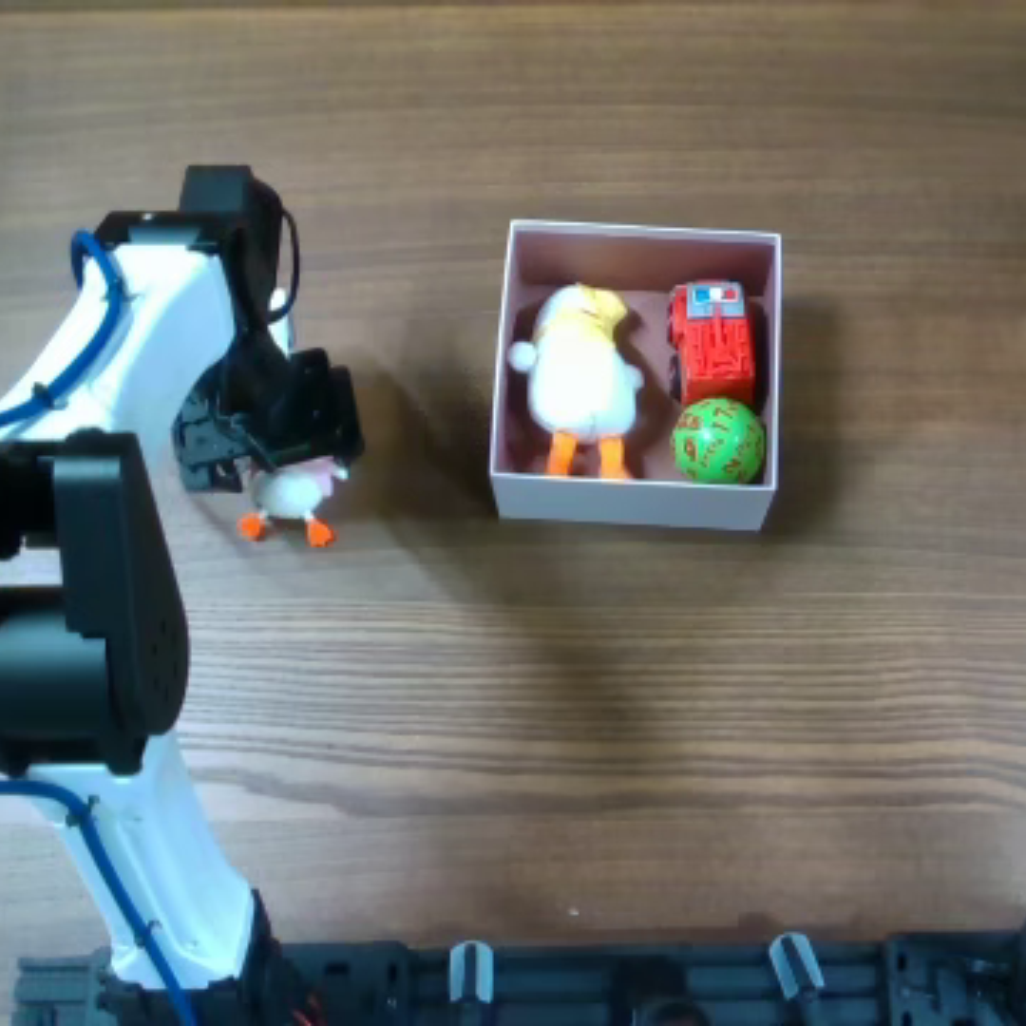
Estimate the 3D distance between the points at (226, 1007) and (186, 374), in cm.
32.7
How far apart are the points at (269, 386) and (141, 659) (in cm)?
31.3
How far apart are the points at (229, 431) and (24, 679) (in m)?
0.329
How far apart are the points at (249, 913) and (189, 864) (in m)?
0.087
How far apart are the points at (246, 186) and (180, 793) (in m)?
0.358
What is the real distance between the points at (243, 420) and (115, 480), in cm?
31.1
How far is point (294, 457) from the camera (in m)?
0.837
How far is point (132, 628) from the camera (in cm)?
49.6
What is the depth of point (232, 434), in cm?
81.1
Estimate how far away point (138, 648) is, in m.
0.498
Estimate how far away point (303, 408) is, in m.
0.834
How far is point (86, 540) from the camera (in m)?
0.491
